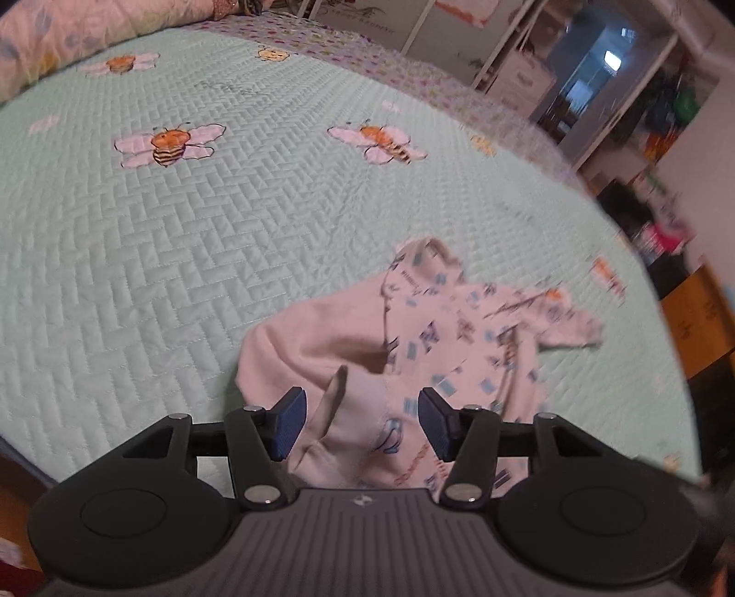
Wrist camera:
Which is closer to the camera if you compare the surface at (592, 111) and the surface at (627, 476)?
Between the surface at (627, 476) and the surface at (592, 111), the nearer to the camera turns out to be the surface at (627, 476).
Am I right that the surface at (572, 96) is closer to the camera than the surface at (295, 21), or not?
No.
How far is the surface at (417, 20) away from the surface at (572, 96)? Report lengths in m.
The distance separating the surface at (417, 20) and the surface at (572, 96) is roughly 2.85 m.
